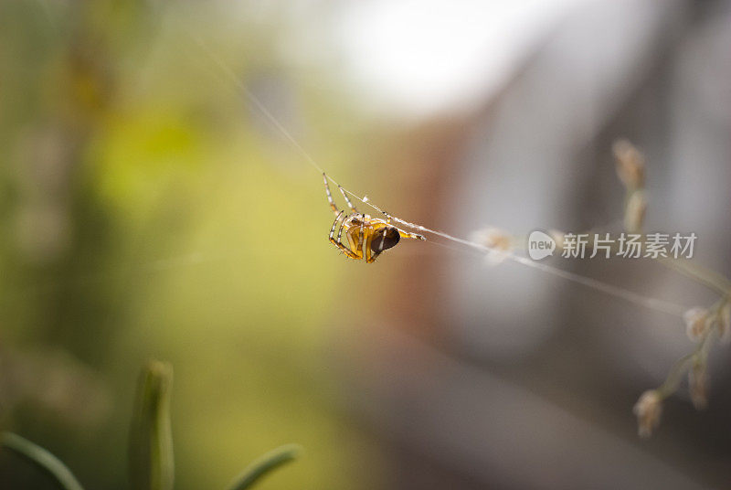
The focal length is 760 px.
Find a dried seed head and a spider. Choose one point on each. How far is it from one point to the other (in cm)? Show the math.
Dried seed head: at (698, 384), depth ≈ 11.4 cm
Spider: at (363, 230), depth ≈ 12.7 cm
Gap in the image plane ≈ 5.5 cm
Depth gap = 12.7 − 11.4 = 1.3 cm
Distance = √(gap in the image plane² + depth gap²) = √(5.5² + 1.3²) = 5.7 cm
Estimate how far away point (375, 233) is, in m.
0.126
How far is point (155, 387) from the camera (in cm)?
11.4
